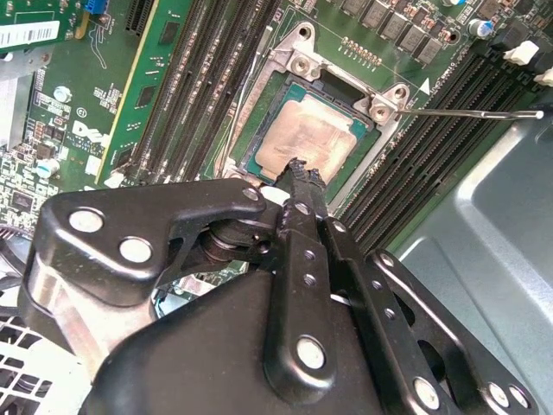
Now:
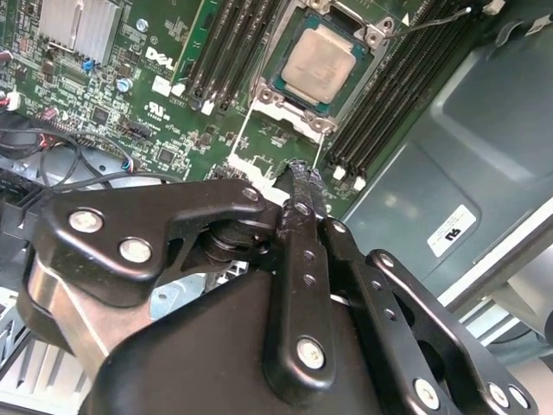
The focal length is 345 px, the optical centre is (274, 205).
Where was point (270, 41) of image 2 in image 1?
[238, 113]
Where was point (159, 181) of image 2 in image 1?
hidden
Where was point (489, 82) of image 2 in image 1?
[544, 180]
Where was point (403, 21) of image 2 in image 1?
[422, 88]
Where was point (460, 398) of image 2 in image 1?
on the gripper
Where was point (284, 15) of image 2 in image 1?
[257, 80]
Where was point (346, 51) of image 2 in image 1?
[342, 129]
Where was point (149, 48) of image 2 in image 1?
[77, 123]
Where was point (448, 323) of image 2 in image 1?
on the gripper
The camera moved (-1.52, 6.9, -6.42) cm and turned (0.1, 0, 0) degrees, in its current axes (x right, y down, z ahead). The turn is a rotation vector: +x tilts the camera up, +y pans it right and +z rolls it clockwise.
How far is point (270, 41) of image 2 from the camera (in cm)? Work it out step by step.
In image 1: (238, 113)
Lens distortion: small
With the camera's turn undone = (238, 113) rotated by (-0.1, 0, 0) degrees = (238, 114)
Shift in y = 114 - 41 = 73 px
Pixels from centre = 114 - 205 = -91 px
Depth = (focal length × move down - pixels from centre × move ahead) / shift = (345 × 6.9 - (-91) × (-6.42)) / 73 = (2380.5 - 584.22) / 73 = 1796.28 / 73 = 24.6 cm
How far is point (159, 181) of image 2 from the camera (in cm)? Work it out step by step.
In image 1: hidden, so can't triangulate
Depth ≈ 30.6 cm
